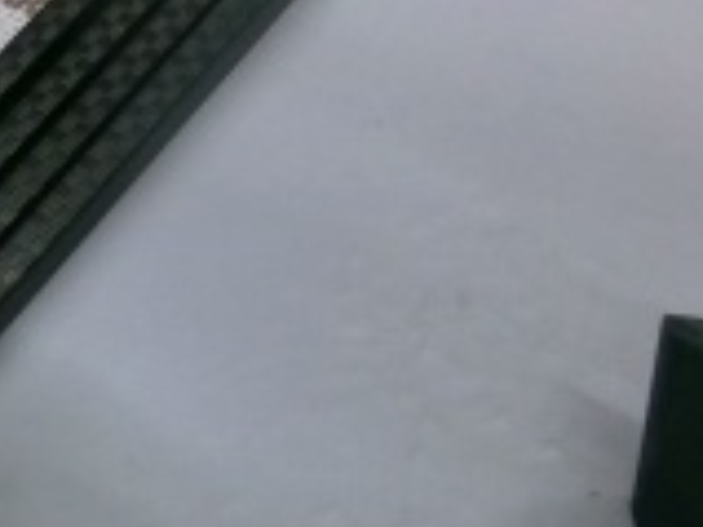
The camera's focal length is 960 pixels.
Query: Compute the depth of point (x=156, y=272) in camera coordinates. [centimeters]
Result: 11.4
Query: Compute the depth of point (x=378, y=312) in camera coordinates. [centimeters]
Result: 11.5
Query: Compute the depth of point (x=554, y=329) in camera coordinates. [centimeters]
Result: 11.7
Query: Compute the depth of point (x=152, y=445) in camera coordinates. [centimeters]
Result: 10.3
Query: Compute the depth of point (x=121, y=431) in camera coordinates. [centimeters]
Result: 10.3
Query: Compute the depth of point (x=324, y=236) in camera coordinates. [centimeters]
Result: 12.0
